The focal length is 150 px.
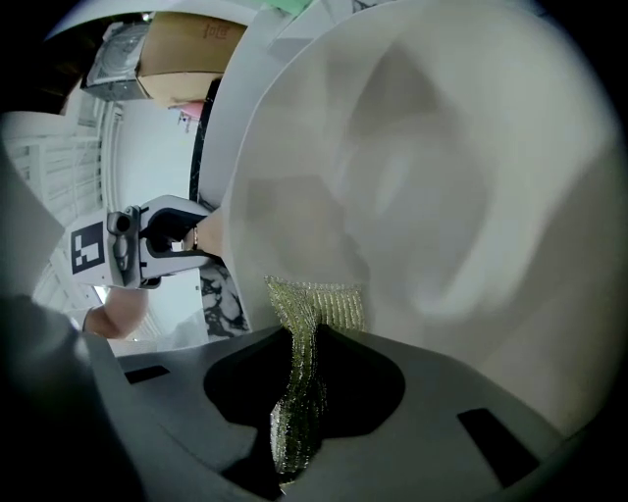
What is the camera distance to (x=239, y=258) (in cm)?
12.4

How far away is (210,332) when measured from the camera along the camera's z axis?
10.8 cm

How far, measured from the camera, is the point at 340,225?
0.15m

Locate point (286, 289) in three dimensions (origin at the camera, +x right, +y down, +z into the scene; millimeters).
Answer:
(-19, 27, 106)

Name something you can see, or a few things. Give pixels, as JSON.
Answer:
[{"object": "yellow-green mesh scrubber", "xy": [309, 323]}]

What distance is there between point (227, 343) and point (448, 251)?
0.563 ft

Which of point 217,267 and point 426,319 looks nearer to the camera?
point 426,319

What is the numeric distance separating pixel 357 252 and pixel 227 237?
0.13 m

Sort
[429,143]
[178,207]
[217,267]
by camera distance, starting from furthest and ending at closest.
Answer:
[217,267] → [178,207] → [429,143]

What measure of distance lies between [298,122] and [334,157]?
49mm

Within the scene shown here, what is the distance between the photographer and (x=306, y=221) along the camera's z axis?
145mm

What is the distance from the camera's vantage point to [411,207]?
0.400 feet

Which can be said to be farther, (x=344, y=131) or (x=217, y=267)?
(x=217, y=267)

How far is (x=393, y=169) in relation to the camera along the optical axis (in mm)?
127

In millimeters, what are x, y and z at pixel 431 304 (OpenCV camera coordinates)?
(106, 47, 108)

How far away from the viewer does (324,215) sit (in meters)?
0.15

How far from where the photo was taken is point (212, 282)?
0.16 metres

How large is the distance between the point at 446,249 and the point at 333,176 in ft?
0.41
